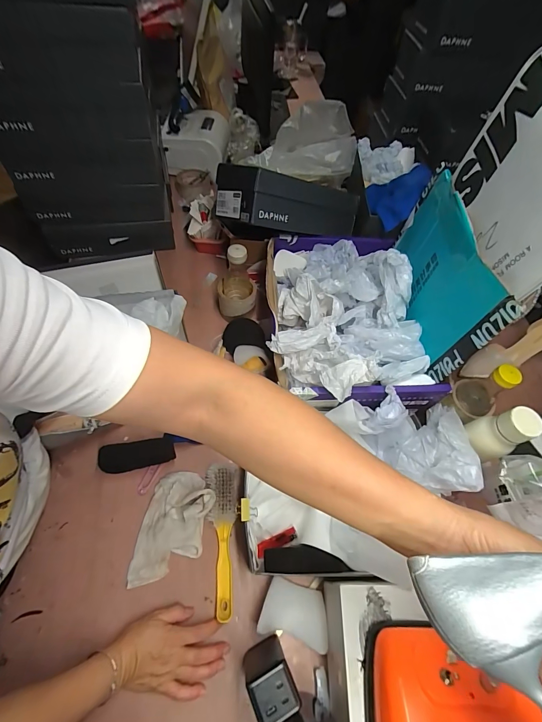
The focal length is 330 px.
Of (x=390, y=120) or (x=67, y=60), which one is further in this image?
(x=390, y=120)

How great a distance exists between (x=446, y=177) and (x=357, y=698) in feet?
2.599

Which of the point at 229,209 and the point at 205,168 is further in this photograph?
the point at 205,168

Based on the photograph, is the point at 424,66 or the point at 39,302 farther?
the point at 424,66

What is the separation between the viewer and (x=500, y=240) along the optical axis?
0.453 m

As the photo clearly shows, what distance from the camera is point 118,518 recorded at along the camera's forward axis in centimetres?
56.9

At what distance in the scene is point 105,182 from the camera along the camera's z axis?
0.713 m

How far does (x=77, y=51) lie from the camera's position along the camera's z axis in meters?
0.508

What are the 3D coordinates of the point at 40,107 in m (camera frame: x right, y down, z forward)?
(-0.398, -0.437, 0.572)

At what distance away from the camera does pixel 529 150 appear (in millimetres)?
419

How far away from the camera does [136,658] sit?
45.1 cm

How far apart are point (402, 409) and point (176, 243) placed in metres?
0.711

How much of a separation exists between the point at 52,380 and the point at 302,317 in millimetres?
518

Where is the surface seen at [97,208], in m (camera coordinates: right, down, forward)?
(-0.397, -0.349, 0.757)

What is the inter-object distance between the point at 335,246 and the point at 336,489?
2.049 feet

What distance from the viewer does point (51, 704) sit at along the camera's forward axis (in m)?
0.347

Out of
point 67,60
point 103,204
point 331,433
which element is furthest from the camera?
point 103,204

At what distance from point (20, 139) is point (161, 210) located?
278 mm

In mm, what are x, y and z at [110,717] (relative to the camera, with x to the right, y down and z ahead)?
(-218, 484, 449)

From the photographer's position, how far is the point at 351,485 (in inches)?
10.42

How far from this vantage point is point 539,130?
1.327 ft

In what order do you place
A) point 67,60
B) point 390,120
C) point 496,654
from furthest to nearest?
point 390,120
point 67,60
point 496,654

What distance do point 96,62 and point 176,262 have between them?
0.417 meters
